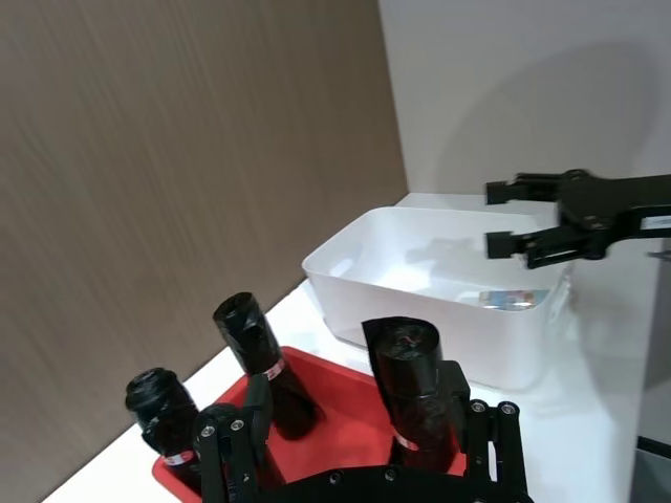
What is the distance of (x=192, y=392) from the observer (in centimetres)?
54.2

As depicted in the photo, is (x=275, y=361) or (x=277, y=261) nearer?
(x=275, y=361)

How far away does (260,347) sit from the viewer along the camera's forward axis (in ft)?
1.251

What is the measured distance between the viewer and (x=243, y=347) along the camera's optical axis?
0.376 metres

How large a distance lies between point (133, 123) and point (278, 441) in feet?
1.275

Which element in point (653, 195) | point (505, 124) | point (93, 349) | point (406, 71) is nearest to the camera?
point (653, 195)

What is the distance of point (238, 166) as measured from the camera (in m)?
0.593

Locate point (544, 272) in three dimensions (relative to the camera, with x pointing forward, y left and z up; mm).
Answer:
(539, -272, -36)

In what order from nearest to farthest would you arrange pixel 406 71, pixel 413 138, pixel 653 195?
pixel 653 195, pixel 406 71, pixel 413 138

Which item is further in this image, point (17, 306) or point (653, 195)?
point (17, 306)

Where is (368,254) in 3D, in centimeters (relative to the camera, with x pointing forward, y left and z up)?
(63.9, -4.8, -1.3)

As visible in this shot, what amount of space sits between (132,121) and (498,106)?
629 mm

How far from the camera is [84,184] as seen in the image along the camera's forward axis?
0.439 meters

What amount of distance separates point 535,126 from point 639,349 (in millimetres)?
455

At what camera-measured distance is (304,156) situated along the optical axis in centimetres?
69.7

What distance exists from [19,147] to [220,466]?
0.401m

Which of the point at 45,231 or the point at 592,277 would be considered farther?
the point at 592,277

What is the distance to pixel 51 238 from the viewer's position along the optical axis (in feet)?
1.377

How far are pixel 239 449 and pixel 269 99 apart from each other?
1.860 ft

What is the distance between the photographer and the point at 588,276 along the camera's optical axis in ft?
1.874

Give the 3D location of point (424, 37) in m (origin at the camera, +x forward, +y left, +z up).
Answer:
(0.794, -0.168, 0.403)

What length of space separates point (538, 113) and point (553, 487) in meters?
0.624

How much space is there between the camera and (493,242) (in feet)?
0.919
